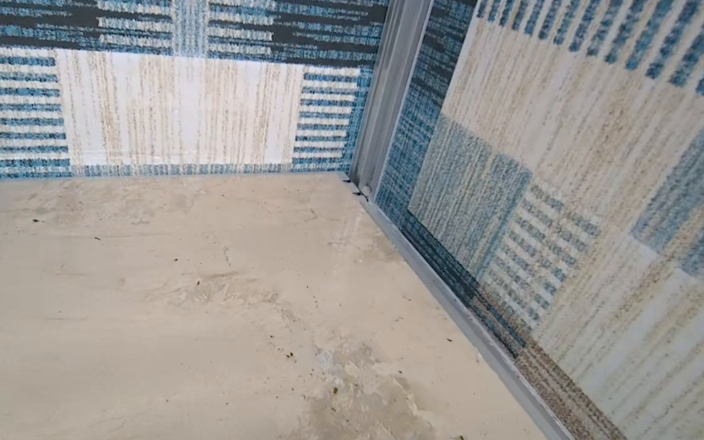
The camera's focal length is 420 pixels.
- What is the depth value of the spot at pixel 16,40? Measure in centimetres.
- 35.8 centimetres
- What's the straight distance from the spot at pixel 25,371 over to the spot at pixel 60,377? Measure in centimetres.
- 2.3 centimetres
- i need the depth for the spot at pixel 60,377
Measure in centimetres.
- 22.5 centimetres
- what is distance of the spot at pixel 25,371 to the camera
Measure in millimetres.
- 222 millimetres
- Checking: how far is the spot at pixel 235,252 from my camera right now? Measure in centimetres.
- 37.1 centimetres
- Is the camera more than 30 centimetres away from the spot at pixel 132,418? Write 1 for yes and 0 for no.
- 0
